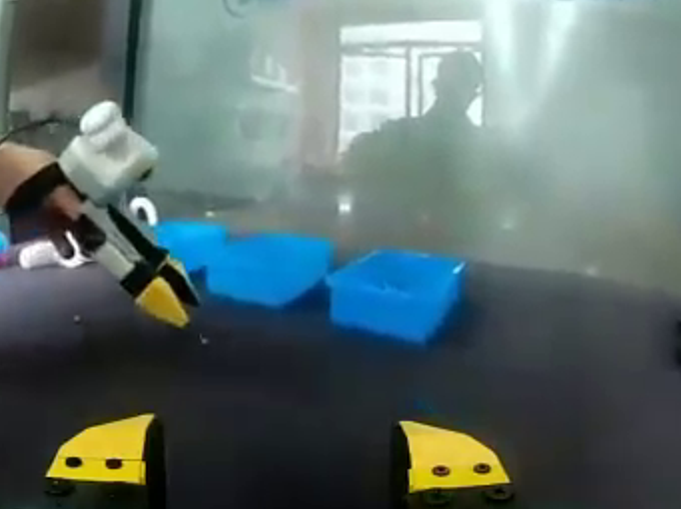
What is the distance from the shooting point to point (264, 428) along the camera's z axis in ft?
0.883

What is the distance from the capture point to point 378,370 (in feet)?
1.174

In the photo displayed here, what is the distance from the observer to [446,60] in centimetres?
66.9

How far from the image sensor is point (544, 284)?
1.982ft

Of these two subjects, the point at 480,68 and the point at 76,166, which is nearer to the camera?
the point at 76,166

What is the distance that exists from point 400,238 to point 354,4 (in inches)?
17.80

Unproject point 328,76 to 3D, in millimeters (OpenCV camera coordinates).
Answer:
(-17, -338, 758)

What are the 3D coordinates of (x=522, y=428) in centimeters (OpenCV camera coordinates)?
(13.5, 12.7, 27.2)

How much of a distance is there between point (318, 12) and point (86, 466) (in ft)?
2.743

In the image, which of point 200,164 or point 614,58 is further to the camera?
point 200,164

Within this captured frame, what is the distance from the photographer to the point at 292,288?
19.54 inches

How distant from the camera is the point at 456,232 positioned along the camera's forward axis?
73.8 centimetres

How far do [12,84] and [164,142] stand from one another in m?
1.063

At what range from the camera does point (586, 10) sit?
54.9 centimetres

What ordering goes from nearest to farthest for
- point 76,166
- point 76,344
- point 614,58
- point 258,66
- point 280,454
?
point 280,454 → point 76,166 → point 76,344 → point 614,58 → point 258,66

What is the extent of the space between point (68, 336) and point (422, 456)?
392 millimetres

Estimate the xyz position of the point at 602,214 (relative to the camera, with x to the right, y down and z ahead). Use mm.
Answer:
(454, -60, 629)

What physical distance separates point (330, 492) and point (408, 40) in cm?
70.7

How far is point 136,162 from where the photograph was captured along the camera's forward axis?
1.037ft

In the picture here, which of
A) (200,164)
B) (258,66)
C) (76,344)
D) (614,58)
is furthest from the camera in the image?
(200,164)

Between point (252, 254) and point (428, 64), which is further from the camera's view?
point (428, 64)

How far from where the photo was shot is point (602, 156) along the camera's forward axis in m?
0.606

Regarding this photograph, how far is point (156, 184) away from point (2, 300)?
63.8cm
